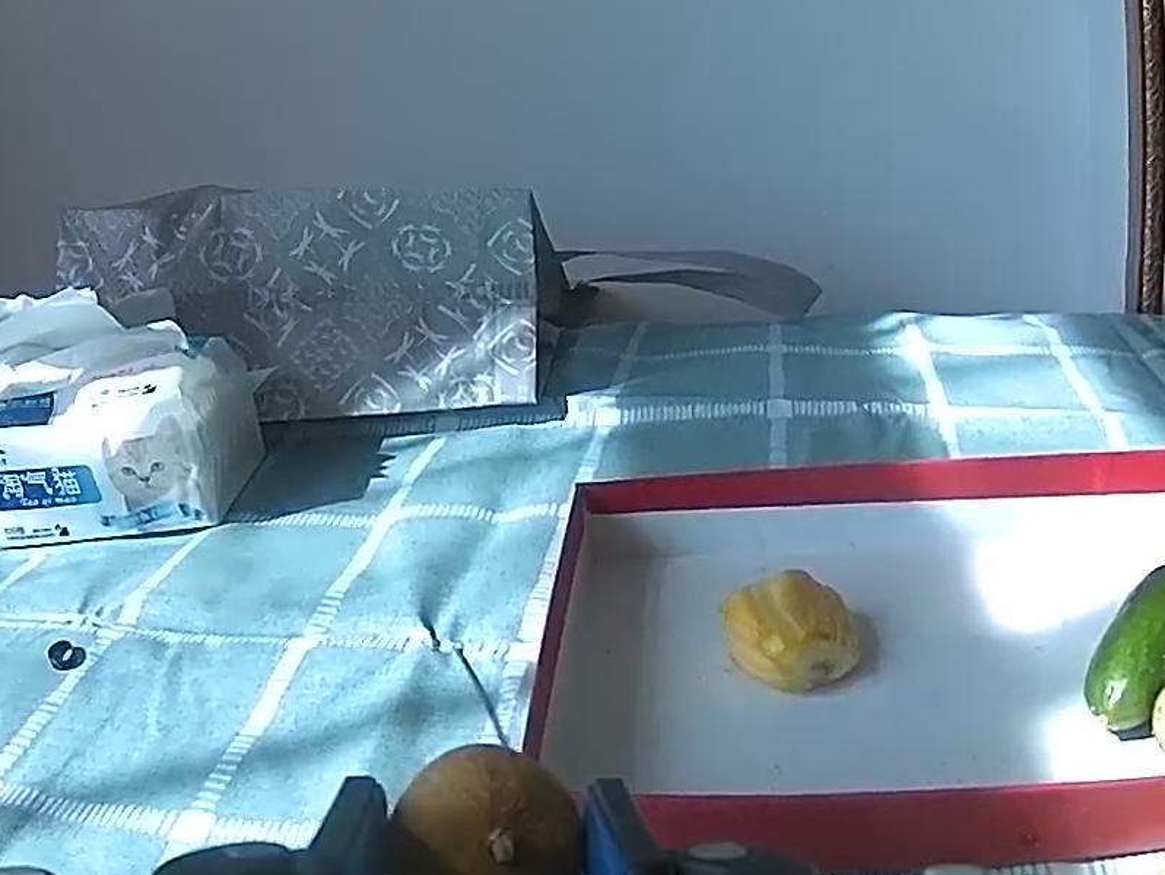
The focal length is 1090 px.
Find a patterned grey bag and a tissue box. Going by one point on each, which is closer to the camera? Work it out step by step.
Patterned grey bag: pixel (373, 298), depth ≈ 58.3 cm
Tissue box: pixel (154, 450), depth ≈ 49.4 cm
Depths: 49.4 < 58.3
Closer: tissue box
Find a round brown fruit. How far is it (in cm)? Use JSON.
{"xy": [486, 826], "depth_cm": 12.7}
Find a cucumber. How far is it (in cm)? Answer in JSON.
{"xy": [1159, 628], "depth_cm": 29.4}
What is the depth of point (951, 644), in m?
0.351
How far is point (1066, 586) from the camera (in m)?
0.366
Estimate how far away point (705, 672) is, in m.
0.360
